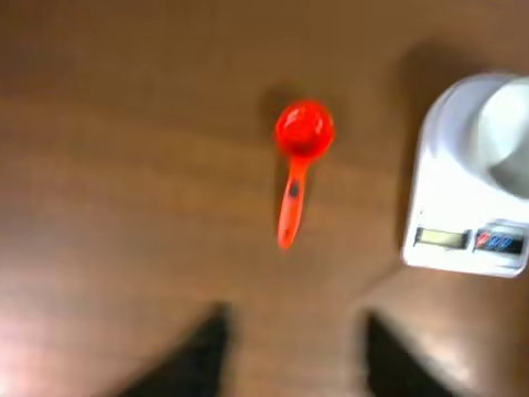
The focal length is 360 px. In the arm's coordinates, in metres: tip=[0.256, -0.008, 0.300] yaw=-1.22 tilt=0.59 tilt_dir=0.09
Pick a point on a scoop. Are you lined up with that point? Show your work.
Scoop: at (299, 165)
Spot straight below the gripper: (254, 258)
Gap right in the image ≈ 0.048 m
Gap up in the image ≈ 0.104 m
Image right, in the arm's axes = (cos(yaw), sin(yaw)) = (cos(-1.22), sin(-1.22)) = (0.344, -0.939)
Image up, in the arm's axes = (-sin(yaw), cos(yaw)) = (0.939, 0.344)
Move = gap right × image right + gap up × image up = 0.048 × (0.344, -0.939) + 0.104 × (0.939, 0.344) = (0.114, -0.009) m
New position = tip + move = (0.256, -0.008) + (0.114, -0.009) = (0.370, -0.017) m
Length of the move = √(0.114² + (-0.009)²) = 0.114 m
Lined up (within 0.02 m)? 0.114 ≥ 0.02, so no
